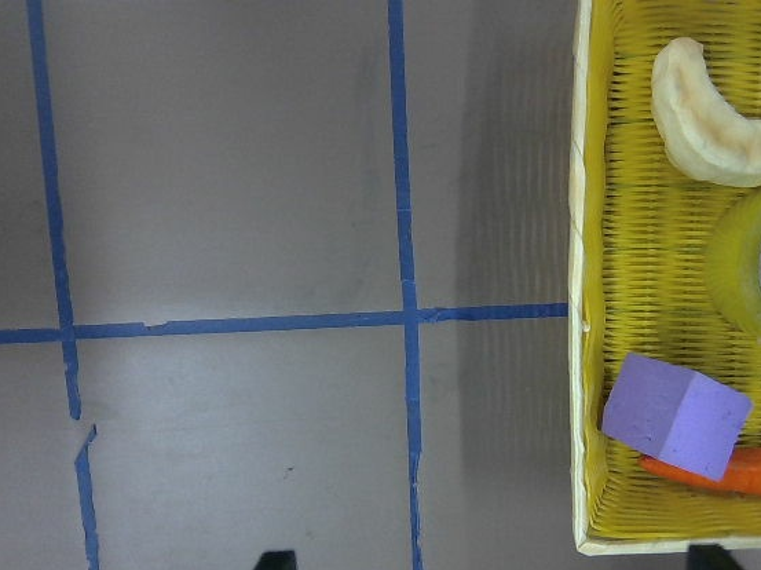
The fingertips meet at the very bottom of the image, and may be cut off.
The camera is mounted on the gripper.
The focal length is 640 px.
Right or left: which way to slide the gripper toward the roll at pixel x=741, y=269?
Right.
In a straight line, how far is the yellow woven basket at pixel x=618, y=207 from the fingertips?
Around 0.342 m.
How far should I advance the hand so its fingertips are level with the roll at pixel x=741, y=269?
Around 0.260 m.
